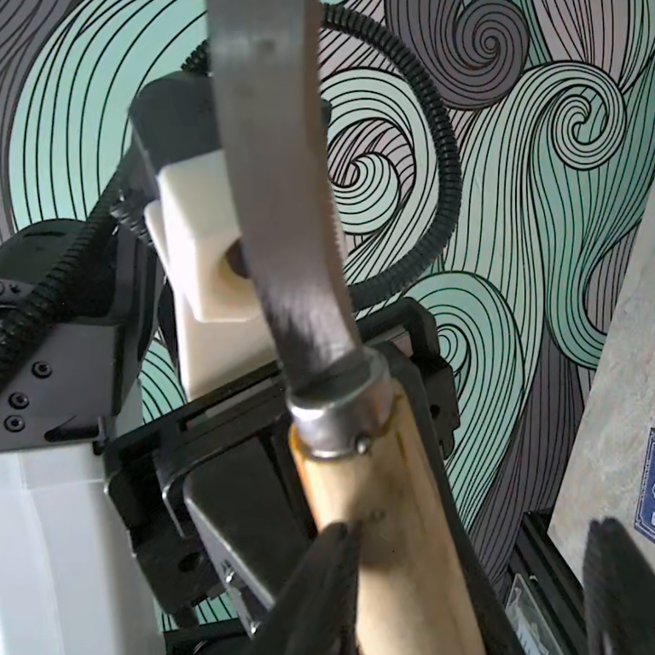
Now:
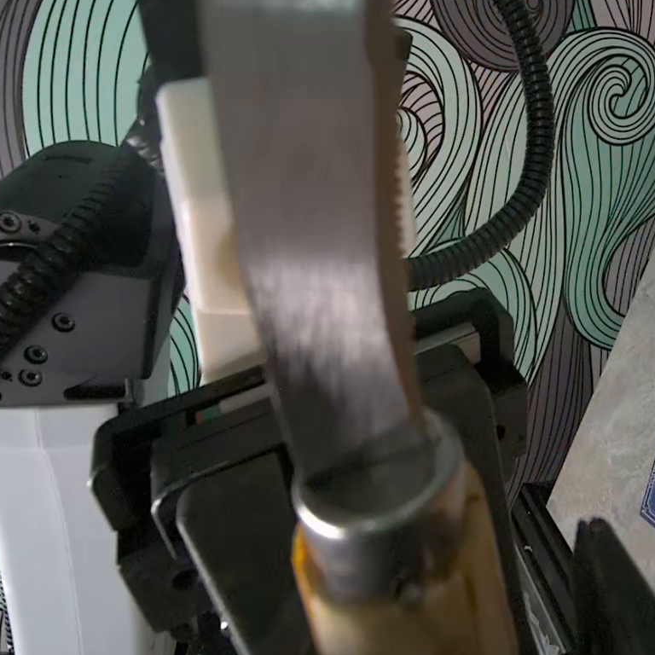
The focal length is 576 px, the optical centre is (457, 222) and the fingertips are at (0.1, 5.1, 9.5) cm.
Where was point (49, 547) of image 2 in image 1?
[33, 592]
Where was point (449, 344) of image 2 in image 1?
[387, 342]
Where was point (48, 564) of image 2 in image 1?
[33, 610]
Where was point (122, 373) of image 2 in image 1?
[95, 413]
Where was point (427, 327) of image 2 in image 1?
[372, 330]
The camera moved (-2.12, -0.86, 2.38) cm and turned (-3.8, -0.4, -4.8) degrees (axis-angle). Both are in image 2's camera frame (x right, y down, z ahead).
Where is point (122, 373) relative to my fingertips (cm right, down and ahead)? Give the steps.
Match in image 1: (95, 413)
Lens distortion: small, but non-square pixels can throw off triangulation
Depth ≈ 18.4 cm
Right of the camera ≈ -10.8 cm
Down from the camera ≈ 4.5 cm
Offset = (right, down, depth) - fingertips = (-10.8, 4.5, 18.4) - (0.1, 5.1, 9.5) = (-10.9, -0.6, 8.9) cm
Between the fingers? no
